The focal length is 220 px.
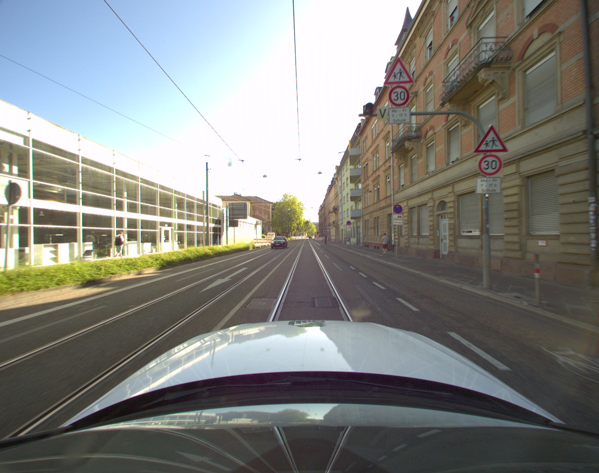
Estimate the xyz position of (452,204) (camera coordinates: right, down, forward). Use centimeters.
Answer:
(753, -154, 1137)

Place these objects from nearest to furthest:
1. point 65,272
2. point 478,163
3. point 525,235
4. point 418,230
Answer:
point 478,163 < point 65,272 < point 525,235 < point 418,230

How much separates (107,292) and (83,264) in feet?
9.57

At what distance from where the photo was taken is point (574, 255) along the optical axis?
6251 mm

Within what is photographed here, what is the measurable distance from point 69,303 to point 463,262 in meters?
14.1

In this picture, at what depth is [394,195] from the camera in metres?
19.0

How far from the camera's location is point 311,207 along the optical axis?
190 ft

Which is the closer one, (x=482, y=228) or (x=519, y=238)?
(x=519, y=238)

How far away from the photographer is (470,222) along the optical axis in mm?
10548

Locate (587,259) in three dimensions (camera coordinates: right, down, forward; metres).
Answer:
(7.50, 0.62, 5.94)

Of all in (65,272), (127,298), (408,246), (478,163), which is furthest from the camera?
(408,246)

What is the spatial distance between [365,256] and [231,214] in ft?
79.8

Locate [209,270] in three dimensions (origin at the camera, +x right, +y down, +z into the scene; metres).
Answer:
(-4.18, 1.55, 9.95)

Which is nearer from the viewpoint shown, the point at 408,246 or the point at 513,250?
the point at 513,250

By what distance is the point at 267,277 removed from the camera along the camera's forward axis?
8.14m

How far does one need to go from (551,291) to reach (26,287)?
45.2ft

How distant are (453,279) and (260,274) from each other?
269 inches

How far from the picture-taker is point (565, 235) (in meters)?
6.44

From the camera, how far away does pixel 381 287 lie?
670cm

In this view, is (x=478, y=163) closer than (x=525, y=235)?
Yes

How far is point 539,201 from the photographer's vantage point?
7450 mm

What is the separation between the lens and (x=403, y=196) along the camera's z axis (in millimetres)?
17132

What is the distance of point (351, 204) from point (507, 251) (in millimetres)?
29120
